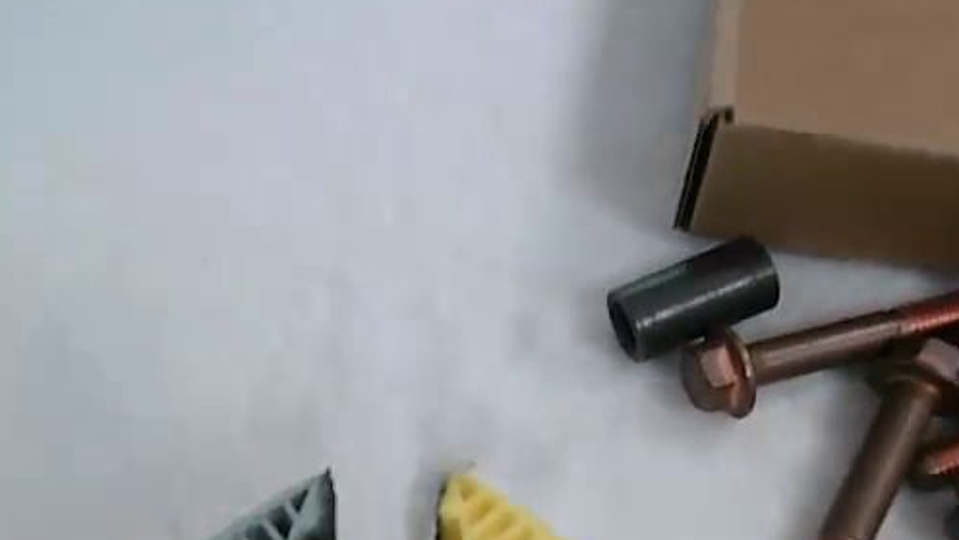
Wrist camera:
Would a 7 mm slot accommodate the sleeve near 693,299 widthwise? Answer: nope
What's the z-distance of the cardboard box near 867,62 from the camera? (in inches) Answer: about 9.2 in
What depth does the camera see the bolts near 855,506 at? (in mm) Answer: about 180 mm
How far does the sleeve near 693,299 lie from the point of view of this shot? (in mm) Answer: about 200 mm
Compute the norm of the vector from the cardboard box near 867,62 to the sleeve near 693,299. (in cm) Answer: about 9.4 cm
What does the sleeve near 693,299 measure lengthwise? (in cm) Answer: about 3.8 cm
